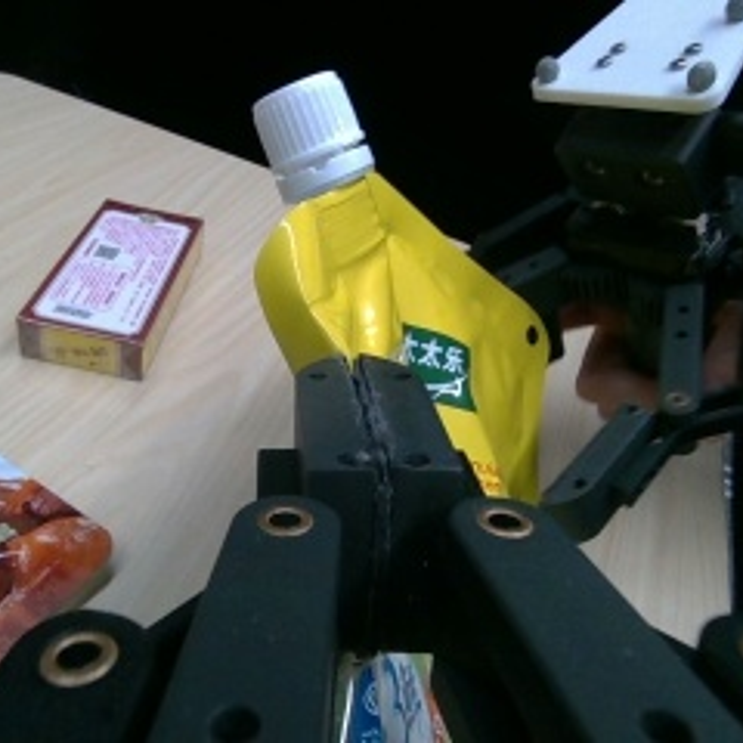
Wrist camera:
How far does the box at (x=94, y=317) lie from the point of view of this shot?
31.0 centimetres.
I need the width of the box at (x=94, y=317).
6.3 centimetres.
